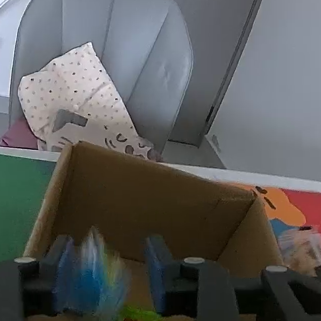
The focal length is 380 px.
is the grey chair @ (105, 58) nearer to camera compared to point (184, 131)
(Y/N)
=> Y.
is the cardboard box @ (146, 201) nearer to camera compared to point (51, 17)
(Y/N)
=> Y.
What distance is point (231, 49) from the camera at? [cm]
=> Around 203.1 cm.
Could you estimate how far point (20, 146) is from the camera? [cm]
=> The camera is 82.8 cm from point (20, 146).
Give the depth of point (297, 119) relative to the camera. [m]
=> The camera is 1.581 m from point (297, 119).
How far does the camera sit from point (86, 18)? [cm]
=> About 94.1 cm.
